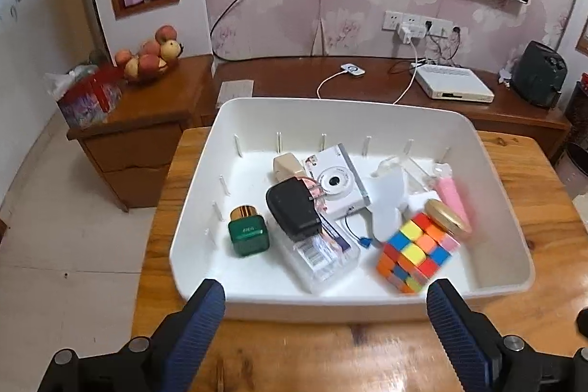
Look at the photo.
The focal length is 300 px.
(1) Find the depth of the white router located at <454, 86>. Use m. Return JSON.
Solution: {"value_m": 1.018}
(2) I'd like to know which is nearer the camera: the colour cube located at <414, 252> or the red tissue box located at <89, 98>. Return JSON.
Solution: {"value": "colour cube"}
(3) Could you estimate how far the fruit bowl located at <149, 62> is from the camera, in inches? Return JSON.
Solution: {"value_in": 29.7}
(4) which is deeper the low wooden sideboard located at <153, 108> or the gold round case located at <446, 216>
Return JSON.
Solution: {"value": "low wooden sideboard"}
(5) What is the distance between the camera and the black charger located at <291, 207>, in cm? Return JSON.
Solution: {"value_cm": 25.2}
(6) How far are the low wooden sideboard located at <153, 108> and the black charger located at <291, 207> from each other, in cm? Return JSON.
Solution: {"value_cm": 74.4}
